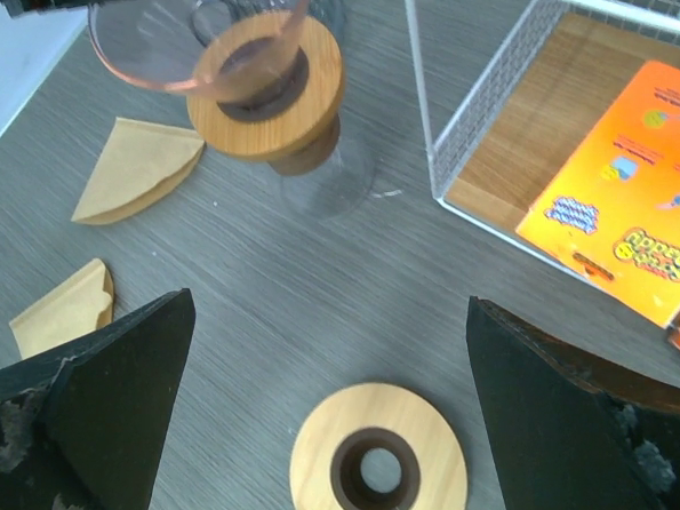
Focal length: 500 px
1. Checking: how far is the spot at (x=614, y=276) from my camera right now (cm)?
29.8cm
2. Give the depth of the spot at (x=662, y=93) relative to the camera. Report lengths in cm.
31.9cm
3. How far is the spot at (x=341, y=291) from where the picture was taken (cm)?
39.8cm
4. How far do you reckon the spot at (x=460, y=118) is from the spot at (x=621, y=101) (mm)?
108mm
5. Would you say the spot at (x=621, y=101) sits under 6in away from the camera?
no
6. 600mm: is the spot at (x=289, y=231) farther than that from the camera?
no
